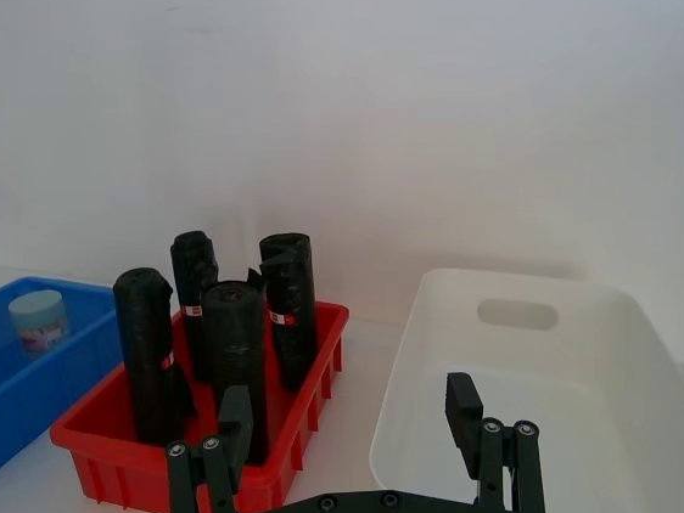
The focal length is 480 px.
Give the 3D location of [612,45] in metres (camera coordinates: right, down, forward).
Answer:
(0.251, -0.196, 0.438)

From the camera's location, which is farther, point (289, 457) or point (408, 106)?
point (408, 106)

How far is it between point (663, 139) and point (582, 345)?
215 millimetres

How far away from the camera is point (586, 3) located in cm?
43.1

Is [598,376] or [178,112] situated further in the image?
[178,112]

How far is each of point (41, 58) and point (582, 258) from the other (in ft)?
2.309

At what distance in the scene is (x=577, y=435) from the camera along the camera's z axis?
435 millimetres

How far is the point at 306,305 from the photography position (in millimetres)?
457

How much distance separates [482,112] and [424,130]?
6.3cm

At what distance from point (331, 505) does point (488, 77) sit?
461mm

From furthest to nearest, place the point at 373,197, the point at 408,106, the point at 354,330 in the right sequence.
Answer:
the point at 354,330 → the point at 373,197 → the point at 408,106

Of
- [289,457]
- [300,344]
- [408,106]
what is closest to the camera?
[289,457]

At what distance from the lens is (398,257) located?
0.584 m

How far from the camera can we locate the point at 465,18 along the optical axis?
0.463m

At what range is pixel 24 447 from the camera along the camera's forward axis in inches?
16.67

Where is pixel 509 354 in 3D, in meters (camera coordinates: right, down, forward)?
(0.177, 0.103, 0.509)

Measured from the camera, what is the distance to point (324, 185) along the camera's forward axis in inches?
22.57

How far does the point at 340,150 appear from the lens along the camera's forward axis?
551mm

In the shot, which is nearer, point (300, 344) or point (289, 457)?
point (289, 457)

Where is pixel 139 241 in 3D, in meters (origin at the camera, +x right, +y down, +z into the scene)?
(-0.290, -0.022, 0.681)

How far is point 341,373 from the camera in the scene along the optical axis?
0.525 m

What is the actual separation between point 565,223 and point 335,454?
1.098ft

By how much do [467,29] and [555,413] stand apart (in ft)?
1.258
